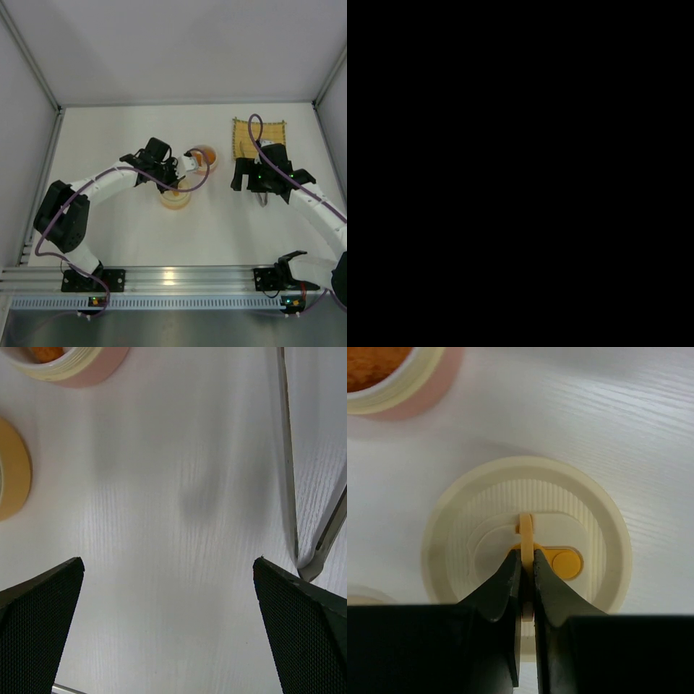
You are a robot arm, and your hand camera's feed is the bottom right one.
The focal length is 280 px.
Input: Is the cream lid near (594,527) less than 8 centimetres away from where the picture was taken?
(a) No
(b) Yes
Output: (a)
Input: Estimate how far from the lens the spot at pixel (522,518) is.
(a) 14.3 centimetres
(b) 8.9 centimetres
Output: (a)
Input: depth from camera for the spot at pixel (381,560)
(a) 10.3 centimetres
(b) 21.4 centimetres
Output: (b)
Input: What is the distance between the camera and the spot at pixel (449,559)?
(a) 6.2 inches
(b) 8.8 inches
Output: (a)
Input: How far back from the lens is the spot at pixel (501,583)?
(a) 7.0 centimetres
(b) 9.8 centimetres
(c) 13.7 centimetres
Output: (b)
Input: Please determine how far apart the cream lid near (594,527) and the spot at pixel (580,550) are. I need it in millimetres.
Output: 14 millimetres
